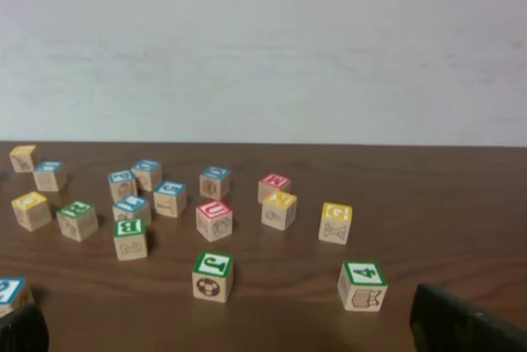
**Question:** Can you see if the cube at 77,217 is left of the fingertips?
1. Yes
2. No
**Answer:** 1

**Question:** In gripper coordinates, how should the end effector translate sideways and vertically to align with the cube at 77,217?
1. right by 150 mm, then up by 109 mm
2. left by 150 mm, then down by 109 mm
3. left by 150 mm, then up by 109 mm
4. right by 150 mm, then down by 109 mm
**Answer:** 2

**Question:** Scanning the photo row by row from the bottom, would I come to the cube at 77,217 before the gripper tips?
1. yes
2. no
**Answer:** 2

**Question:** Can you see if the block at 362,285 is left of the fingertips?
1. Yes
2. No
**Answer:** 2

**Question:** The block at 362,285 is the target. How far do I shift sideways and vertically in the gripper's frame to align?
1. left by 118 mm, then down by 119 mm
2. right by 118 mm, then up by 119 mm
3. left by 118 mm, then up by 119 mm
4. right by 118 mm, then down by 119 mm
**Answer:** 4

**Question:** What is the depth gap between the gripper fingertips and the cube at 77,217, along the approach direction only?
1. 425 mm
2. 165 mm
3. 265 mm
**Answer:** 3

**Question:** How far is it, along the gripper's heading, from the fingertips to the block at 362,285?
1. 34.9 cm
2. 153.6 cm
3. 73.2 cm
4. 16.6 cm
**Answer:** 4

